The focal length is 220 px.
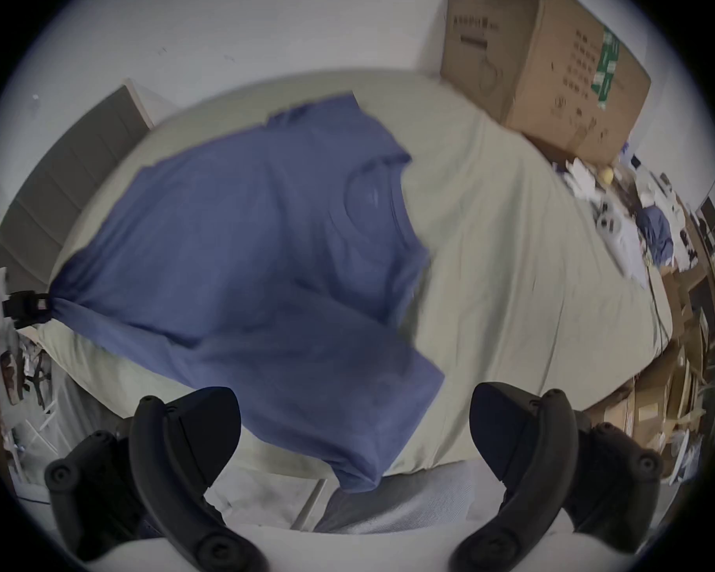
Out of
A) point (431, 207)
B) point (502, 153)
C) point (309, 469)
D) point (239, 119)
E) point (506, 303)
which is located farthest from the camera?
point (239, 119)

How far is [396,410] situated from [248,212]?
26.1cm

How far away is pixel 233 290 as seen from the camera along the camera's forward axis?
19.9 centimetres

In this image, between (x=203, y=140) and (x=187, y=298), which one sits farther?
(x=203, y=140)

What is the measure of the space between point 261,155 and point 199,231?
0.163 metres

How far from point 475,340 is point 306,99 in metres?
0.608

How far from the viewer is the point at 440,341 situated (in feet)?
0.584

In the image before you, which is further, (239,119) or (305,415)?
(239,119)

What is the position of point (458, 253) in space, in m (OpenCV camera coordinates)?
(0.104, -0.034, 0.215)

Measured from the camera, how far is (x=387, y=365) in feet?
0.542

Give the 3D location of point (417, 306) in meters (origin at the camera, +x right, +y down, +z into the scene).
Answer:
(0.052, 0.018, 0.191)

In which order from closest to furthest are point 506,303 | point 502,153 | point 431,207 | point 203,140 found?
point 506,303 < point 431,207 < point 502,153 < point 203,140

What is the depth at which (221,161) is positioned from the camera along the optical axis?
0.303 metres

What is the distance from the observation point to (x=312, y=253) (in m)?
0.214

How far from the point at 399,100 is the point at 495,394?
0.599 metres

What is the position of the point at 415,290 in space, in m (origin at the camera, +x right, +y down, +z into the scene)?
(0.053, 0.004, 0.198)

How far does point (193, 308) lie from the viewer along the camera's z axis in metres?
0.188

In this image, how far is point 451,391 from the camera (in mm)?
160

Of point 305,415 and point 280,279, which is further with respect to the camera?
point 280,279

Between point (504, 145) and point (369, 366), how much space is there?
48.3 centimetres

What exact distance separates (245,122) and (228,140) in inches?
3.26

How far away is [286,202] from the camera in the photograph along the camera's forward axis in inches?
9.69

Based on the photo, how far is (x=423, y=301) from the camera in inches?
7.59
